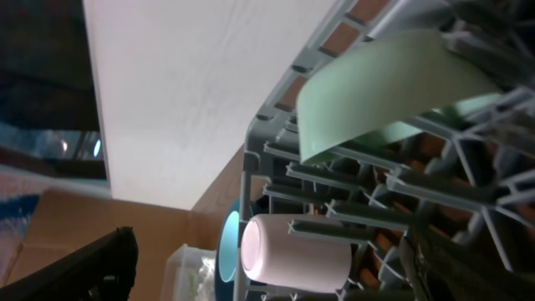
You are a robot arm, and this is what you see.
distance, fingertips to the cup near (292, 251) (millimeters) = 139
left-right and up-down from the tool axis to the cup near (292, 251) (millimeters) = 23 to the right, 98 down
